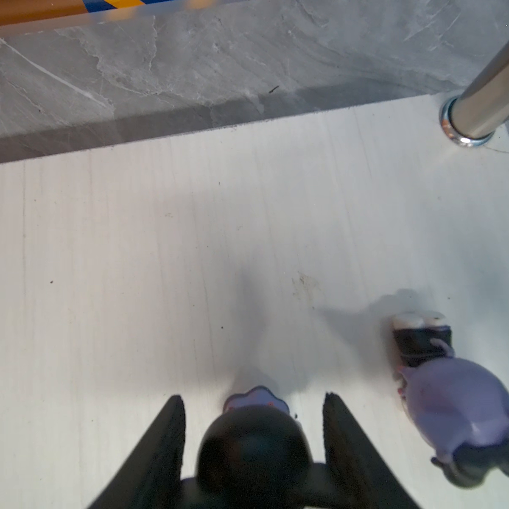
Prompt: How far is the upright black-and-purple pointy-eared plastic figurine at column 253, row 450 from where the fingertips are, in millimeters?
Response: 18

